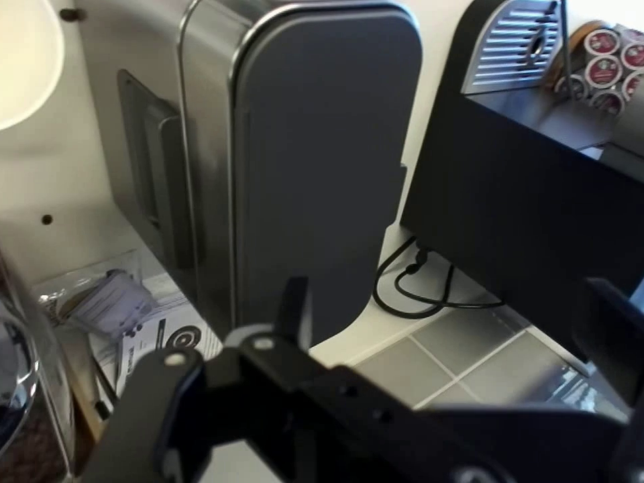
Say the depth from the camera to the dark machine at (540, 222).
591 mm

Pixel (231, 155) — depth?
232 mm

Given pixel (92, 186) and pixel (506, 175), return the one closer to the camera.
pixel (92, 186)

